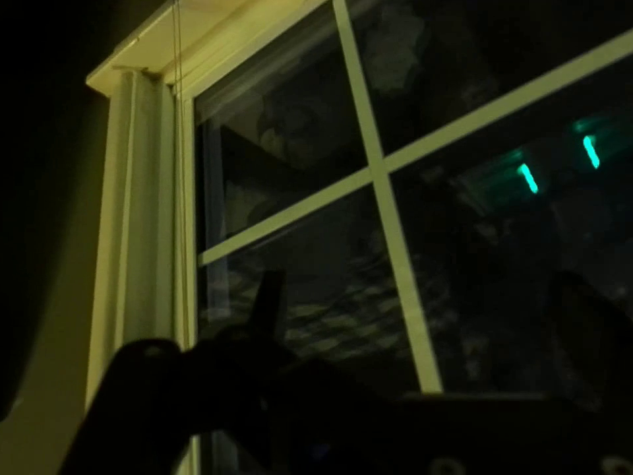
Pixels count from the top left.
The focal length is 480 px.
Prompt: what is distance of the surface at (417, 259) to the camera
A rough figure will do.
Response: 41 centimetres, roughly.

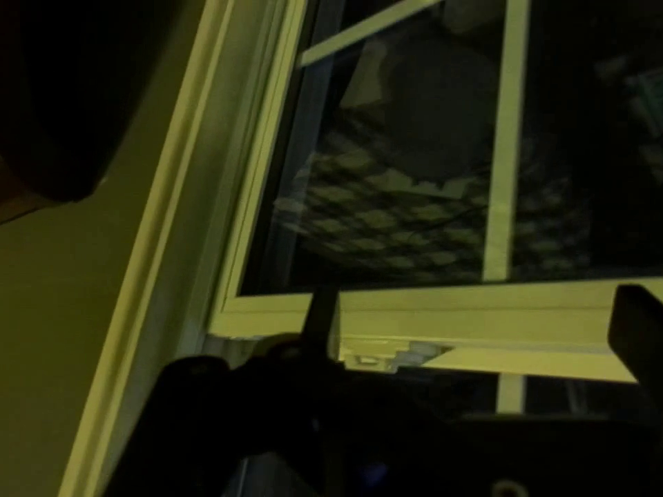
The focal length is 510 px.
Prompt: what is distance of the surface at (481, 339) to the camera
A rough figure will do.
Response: 28 centimetres, roughly.

